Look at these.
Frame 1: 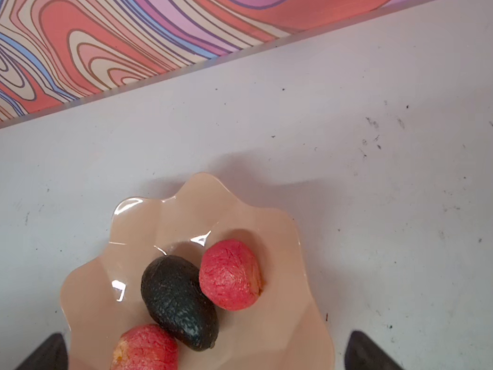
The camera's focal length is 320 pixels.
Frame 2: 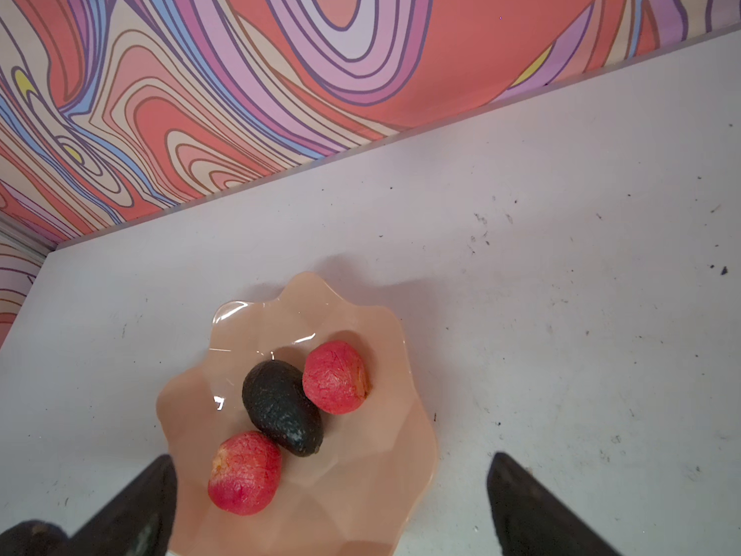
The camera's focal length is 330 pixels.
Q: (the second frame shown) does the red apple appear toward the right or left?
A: Left.
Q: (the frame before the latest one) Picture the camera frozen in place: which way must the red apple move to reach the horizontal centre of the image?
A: Right.
